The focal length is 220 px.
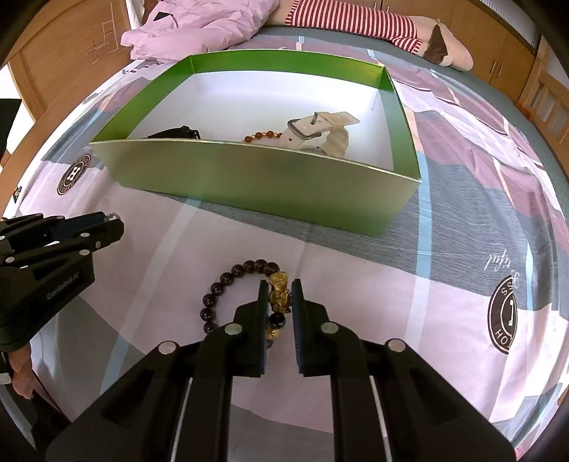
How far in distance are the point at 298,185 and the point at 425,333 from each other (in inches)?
5.86

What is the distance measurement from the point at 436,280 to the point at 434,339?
0.050 metres

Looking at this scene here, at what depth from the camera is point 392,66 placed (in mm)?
375

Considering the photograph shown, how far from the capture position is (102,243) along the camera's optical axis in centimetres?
12.3

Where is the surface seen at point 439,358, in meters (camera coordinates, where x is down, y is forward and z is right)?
(0.102, 0.119, 0.127)

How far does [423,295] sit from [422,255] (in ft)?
0.114

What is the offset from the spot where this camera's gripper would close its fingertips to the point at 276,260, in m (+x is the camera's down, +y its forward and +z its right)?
(-0.015, 0.033, -0.005)

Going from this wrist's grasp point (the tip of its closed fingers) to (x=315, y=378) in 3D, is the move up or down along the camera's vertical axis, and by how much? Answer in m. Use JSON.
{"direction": "down", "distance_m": 0.062}

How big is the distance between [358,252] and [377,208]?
0.042 metres

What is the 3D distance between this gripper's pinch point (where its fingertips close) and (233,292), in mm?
42

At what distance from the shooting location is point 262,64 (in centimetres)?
23.1

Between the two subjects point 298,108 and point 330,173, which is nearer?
point 330,173

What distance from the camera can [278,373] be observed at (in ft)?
0.407

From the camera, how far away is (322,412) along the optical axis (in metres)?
0.109

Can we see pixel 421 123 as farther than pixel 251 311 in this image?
Yes

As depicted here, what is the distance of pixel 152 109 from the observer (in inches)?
8.29

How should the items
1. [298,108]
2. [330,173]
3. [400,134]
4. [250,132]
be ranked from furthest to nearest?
1. [298,108]
2. [250,132]
3. [400,134]
4. [330,173]

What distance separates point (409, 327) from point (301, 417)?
0.102 m

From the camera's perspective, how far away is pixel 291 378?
0.122 metres

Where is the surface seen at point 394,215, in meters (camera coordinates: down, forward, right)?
(-0.011, 0.138, 0.079)

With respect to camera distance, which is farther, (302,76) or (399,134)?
(302,76)

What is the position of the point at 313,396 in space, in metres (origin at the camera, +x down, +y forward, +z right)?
(0.111, 0.115, 0.022)

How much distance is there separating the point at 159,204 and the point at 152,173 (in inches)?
1.35

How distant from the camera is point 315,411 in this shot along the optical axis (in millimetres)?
110

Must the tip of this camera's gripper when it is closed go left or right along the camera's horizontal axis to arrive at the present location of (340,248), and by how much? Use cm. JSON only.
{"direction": "right", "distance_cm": 4.5}

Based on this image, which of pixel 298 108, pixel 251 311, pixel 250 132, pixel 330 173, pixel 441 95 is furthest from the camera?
pixel 441 95

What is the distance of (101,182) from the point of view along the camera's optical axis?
0.616 feet
